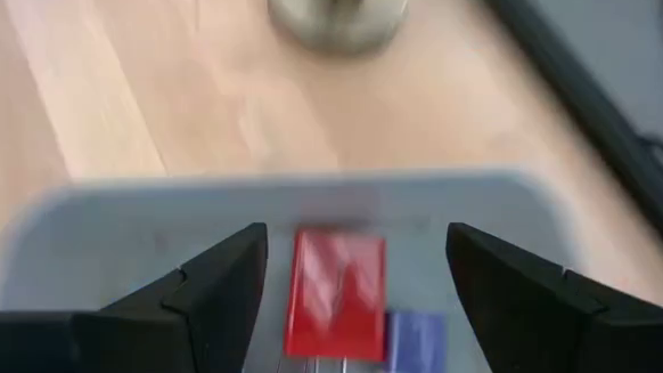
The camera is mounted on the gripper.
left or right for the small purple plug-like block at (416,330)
Right.
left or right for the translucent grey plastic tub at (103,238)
Left.
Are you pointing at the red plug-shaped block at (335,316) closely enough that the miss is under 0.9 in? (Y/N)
N.
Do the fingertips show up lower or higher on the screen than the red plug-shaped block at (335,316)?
Higher.
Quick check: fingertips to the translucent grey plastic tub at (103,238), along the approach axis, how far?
Approximately 2.8 in.
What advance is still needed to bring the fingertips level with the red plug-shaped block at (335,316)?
Approximately 1.0 in.
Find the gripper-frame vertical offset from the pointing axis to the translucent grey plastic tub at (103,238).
1.6 in down.
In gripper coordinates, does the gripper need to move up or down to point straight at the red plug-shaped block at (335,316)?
Down.
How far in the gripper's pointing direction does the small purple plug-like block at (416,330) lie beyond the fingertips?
Approximately 1.5 in.
